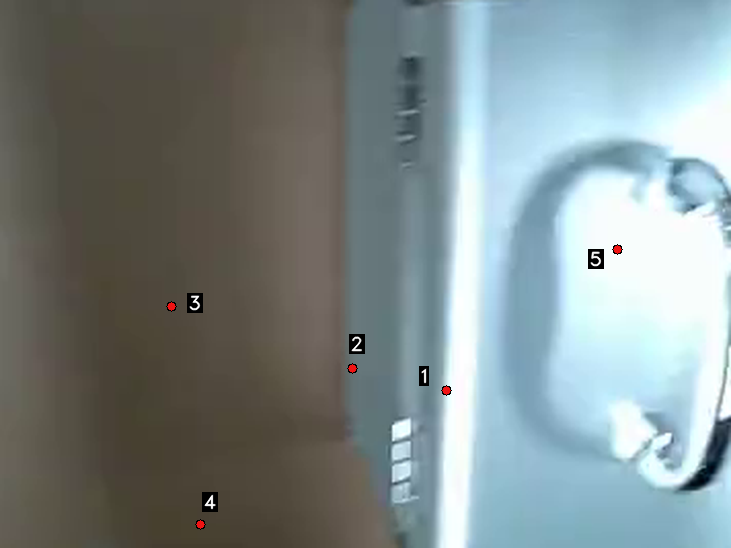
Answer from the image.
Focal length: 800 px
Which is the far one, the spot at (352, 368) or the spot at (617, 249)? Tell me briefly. Farther: the spot at (352, 368)
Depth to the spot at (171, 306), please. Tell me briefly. Depth: 39.1 centimeters.
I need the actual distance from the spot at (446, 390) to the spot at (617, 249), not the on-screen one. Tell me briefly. They're about 7.4 centimeters apart.
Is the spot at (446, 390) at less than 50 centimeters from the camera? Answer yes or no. yes
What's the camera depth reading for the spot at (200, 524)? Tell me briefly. Its depth is about 42.9 centimeters.
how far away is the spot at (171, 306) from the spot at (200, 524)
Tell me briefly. I get 12.5 centimeters.
